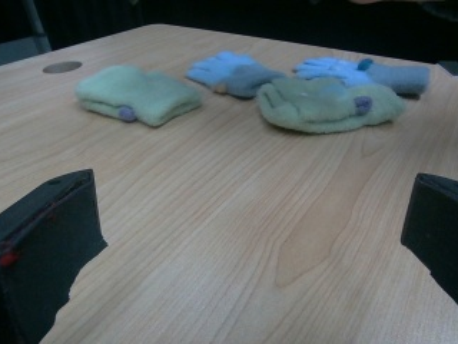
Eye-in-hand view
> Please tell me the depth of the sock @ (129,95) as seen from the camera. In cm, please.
Looks like 28.1 centimetres.
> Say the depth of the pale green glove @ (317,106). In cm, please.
The depth is 24.0 centimetres.
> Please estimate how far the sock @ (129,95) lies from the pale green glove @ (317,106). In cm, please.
Roughly 16.3 centimetres in a straight line.
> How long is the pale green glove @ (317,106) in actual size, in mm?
About 119 millimetres, I think.
